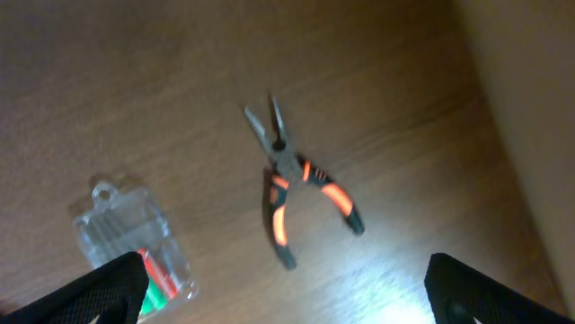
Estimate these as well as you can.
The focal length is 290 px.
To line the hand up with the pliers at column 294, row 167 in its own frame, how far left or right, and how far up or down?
It's 0.3in right and 2.0in down.
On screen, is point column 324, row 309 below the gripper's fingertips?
Yes.
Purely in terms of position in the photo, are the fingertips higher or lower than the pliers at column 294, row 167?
The fingertips are lower in the photo.
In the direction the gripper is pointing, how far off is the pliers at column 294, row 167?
It's 7.1in.
